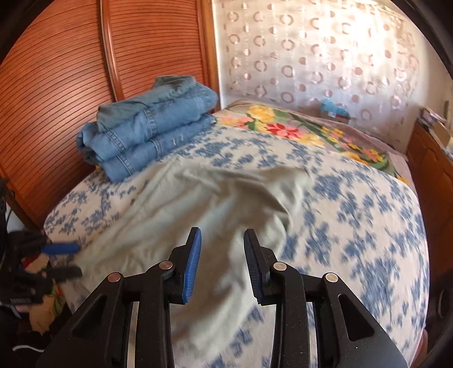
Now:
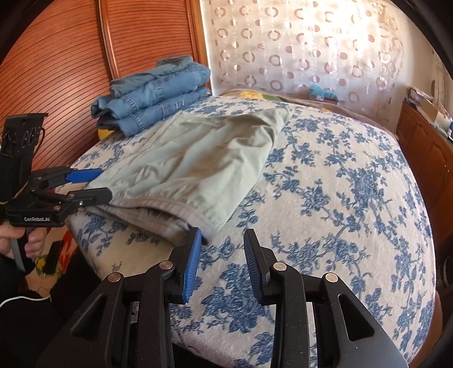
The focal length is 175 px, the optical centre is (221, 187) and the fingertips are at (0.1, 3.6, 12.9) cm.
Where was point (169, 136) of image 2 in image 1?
[160, 199]
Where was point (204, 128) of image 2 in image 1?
[204, 191]
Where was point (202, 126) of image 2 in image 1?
[201, 187]
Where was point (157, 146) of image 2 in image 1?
[146, 216]
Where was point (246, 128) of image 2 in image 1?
[257, 210]
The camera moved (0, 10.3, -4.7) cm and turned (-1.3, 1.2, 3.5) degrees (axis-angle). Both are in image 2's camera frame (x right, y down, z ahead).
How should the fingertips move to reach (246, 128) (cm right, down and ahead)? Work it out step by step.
Same point in image 1: (257, 210)
Lens distortion: small
Corrected for the turn = (257, 210) rotated by (1.3, -1.2, -3.5) degrees = (254, 204)
Parallax in y = 204 - 128 = 76 px
Pixels from centre = 204 - 187 = 17 px
Depth = (focal length * move down - pixels from centre * move ahead) / parallax = (175 * 10.3 - 17 * (-4.7)) / 76 = (1802.5 - (-79.9)) / 76 = 1882.4 / 76 = 24.8 cm
Right of the camera: about 3.7 cm
Down from the camera: about -8.8 cm
From the fingertips = (right, down, depth) - fingertips = (3.7, -8.8, 24.8) - (0.1, 3.6, 12.9) = (3.6, -12.4, 11.9) cm
Between the fingers? no
